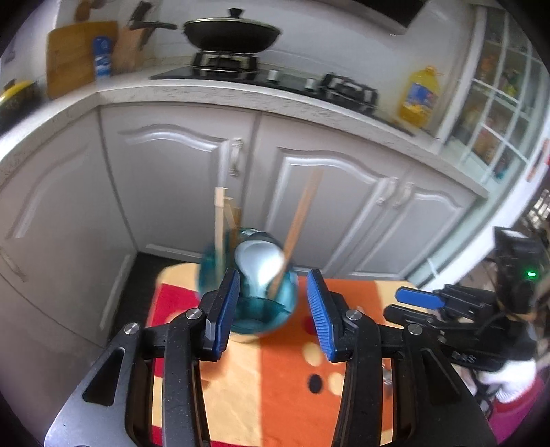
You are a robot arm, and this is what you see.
how far away is the counter at (240,96) from the camera in this shot
(in centimeters) No need to be exact. Reply in plain English.
38 centimeters, roughly.
Under 50 centimeters from the camera, the yellow oil bottle at (421,96)? Return a boolean.
False
Which one is more in the foreground, the white spoon at (258,264) or the surface at (224,130)? Reply in plain English.
The closer one is the white spoon at (258,264).
